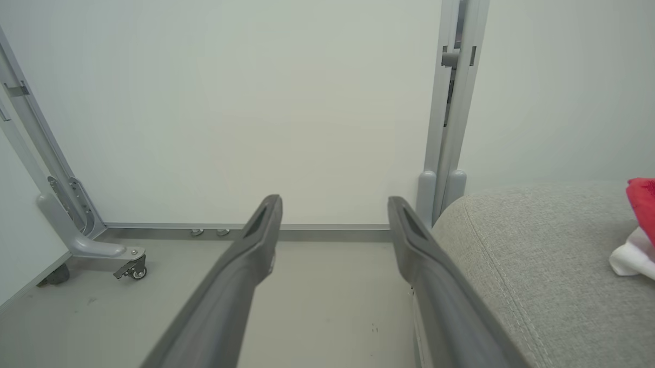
sensor-to-spot at (275,11) distance: 47.9 centimeters.
closer: the spot at (503,78) or the spot at (38,185): The spot at (503,78).
the spot at (482,256) → the spot at (275,11) length: 51.2 centimeters.
spatial distance the spot at (386,74) to the spot at (38,185): 82.9 centimeters.
the spot at (298,2) ↔ the spot at (84,118) distance: 58.0 centimeters.
the spot at (386,74) camera distance: 51.8 centimeters.
the spot at (84,118) observed depth: 61.2 centimeters.
camera-to-spot at (298,2) distance: 47.0 centimeters.
